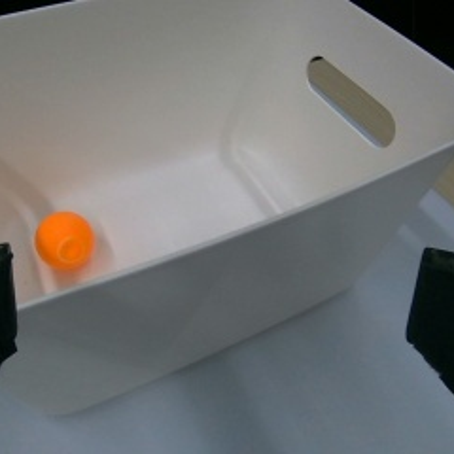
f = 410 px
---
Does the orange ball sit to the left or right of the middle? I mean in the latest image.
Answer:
left
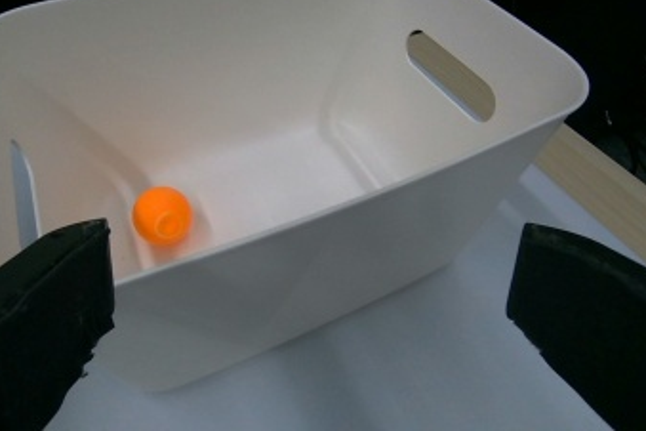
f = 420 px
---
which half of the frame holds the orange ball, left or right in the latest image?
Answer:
left
